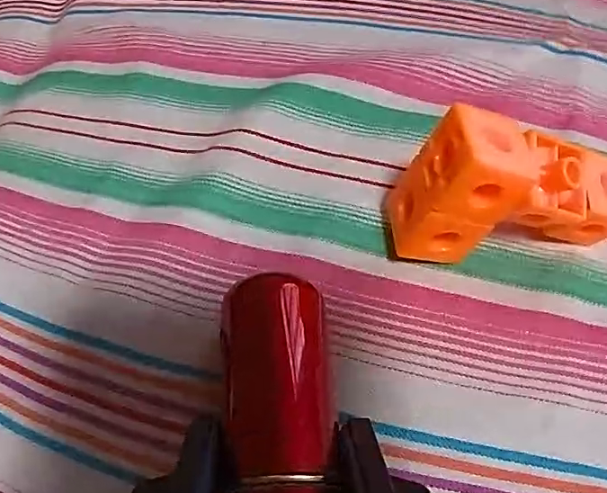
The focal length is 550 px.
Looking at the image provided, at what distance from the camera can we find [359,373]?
0.432 feet

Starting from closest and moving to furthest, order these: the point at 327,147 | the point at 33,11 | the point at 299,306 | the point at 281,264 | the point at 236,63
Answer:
the point at 299,306, the point at 281,264, the point at 327,147, the point at 236,63, the point at 33,11

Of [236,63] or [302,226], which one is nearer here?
[302,226]

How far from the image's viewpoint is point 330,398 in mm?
112

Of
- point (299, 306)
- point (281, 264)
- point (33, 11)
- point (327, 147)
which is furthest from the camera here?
point (33, 11)

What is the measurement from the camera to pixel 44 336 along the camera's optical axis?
14.3cm

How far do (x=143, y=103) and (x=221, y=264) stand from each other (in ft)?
0.26

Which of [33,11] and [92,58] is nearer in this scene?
[92,58]

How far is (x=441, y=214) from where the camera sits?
12.9 cm

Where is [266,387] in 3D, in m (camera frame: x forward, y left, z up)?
(0.108, 0.007, -0.028)

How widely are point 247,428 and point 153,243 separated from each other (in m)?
0.07

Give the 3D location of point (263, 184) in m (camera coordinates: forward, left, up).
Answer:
(0.164, 0.012, 0.018)

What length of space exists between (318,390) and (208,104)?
0.381 ft

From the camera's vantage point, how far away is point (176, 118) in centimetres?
18.6

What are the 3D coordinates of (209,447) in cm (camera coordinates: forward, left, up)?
(10.1, 1.8, -3.9)

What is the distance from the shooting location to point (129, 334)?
0.14 meters

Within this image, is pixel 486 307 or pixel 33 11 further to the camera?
pixel 33 11

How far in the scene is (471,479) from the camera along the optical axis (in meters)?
0.12

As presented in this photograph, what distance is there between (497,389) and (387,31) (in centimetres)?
13.9

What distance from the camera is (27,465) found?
0.402 feet

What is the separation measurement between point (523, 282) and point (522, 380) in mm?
28

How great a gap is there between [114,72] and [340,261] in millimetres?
126

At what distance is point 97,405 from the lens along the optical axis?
131 mm
